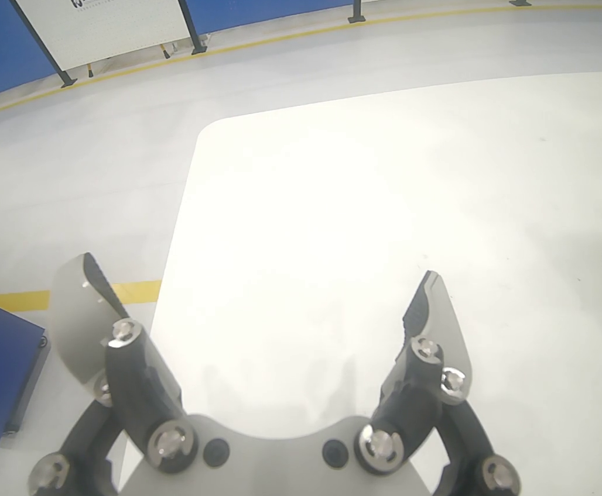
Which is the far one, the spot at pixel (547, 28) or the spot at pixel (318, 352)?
the spot at pixel (547, 28)
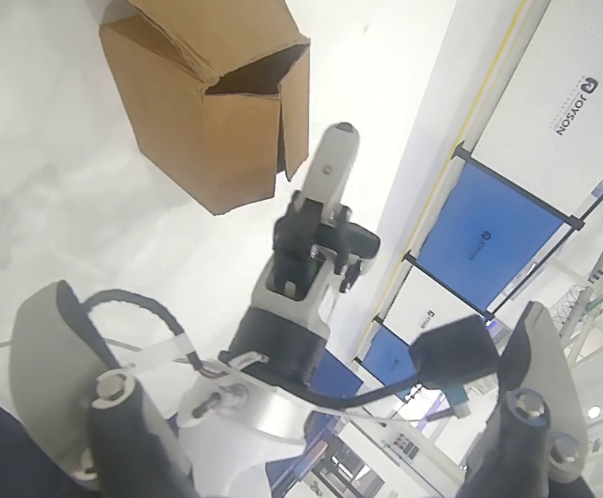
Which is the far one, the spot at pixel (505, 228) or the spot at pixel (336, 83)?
the spot at pixel (505, 228)
